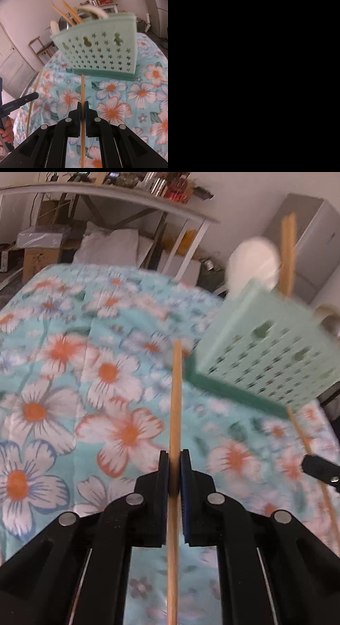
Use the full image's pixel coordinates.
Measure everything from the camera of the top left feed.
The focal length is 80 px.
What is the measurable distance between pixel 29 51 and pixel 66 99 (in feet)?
5.55

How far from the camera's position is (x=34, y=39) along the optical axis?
1240 millimetres

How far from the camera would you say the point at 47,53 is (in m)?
1.61

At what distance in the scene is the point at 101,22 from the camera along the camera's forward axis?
92 millimetres

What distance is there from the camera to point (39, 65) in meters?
1.55

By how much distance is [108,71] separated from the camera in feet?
0.61

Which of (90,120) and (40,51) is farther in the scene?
(40,51)

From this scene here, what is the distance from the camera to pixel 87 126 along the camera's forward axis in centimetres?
7.0

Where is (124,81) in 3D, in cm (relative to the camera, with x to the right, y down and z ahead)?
(9.8, -0.6, 17.5)

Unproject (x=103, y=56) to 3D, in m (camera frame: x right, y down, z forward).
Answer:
(0.041, -0.056, 0.151)

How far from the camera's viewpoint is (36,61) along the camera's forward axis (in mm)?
1470

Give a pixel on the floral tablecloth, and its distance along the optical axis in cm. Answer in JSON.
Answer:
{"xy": [146, 97], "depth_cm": 12.8}

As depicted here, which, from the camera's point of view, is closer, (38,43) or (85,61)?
(85,61)

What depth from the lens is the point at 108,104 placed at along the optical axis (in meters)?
0.16

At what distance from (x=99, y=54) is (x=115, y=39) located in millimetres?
50

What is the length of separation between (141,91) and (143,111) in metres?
0.04

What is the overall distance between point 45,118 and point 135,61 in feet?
0.85

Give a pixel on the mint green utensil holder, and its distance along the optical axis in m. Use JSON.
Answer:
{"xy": [102, 51], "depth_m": 0.142}

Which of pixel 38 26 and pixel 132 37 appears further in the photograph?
pixel 38 26
